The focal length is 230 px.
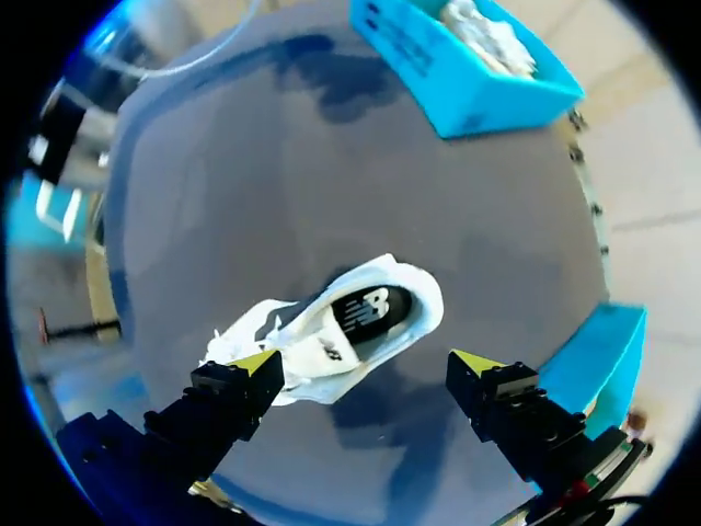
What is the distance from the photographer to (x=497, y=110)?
0.21m

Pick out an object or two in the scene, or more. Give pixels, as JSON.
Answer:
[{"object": "shoe", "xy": [341, 330]}]

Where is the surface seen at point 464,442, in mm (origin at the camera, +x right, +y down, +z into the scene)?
(167, 291, 280)

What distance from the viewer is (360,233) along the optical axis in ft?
0.89

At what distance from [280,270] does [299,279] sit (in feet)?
0.09

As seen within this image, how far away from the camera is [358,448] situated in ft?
0.87

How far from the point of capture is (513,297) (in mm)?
288

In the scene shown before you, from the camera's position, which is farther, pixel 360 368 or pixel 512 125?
pixel 512 125

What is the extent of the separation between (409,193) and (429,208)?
0.03 metres

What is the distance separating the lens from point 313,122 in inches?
10.50

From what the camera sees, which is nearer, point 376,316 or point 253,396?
point 253,396

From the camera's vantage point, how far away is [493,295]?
284mm

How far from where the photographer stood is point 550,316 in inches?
11.62

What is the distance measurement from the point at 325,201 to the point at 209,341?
0.24 meters

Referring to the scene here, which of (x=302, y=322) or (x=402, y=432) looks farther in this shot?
(x=402, y=432)

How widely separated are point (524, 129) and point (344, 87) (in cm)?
33.2

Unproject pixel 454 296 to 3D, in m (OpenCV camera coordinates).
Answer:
(0.113, 0.035, 0.279)

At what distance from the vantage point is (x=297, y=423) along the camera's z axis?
0.852ft
